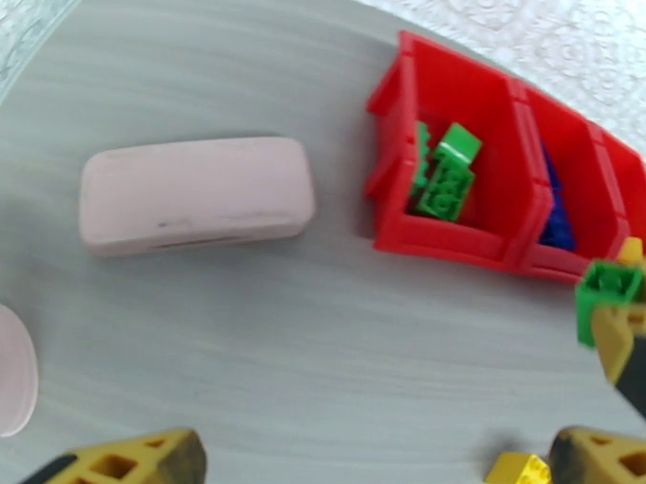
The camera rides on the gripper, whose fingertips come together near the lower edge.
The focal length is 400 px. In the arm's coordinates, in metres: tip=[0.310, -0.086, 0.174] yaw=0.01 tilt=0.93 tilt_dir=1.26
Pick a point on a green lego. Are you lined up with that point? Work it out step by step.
Green lego: pixel (610, 284)
Going straight down, the gripper lands at: (269, 432)
Gap right in the image ≈ 0.145 m
Gap up in the image ≈ 0.073 m
Image right, in the arm's axes = (cos(yaw), sin(yaw)) = (cos(0.01), sin(0.01)) = (1.000, 0.010)
Image up, in the arm's axes = (-sin(yaw), cos(yaw)) = (-0.010, 1.000)
Move = gap right × image right + gap up × image up = 0.145 × (1.000, 0.010) + 0.073 × (-0.010, 1.000) = (0.144, 0.074) m
Target = tip + move = (0.310, -0.086) + (0.144, 0.074) = (0.454, -0.012) m
Distance to move = √(0.144² + 0.074²) = 0.162 m
Lined up (within 0.02 m)? 0.162 ≥ 0.02, so no
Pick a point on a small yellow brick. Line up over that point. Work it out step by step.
Small yellow brick: pixel (521, 475)
Going straight down, the gripper lands at: (269, 432)
Gap right in the image ≈ 0.174 m
Gap up in the image ≈ -0.039 m
Image right, in the arm's axes = (cos(yaw), sin(yaw)) = (cos(0.01), sin(0.01)) = (1.000, 0.010)
Image up, in the arm's axes = (-sin(yaw), cos(yaw)) = (-0.010, 1.000)
Move = gap right × image right + gap up × image up = 0.174 × (1.000, 0.010) + (-0.039) × (-0.010, 1.000) = (0.174, -0.037) m
Target = tip + move = (0.310, -0.086) + (0.174, -0.037) = (0.484, -0.123) m
Distance to move = √(0.174² + (-0.037)²) = 0.178 m
Lined up already (within 0.02 m)? 0.178 ≥ 0.02, so no
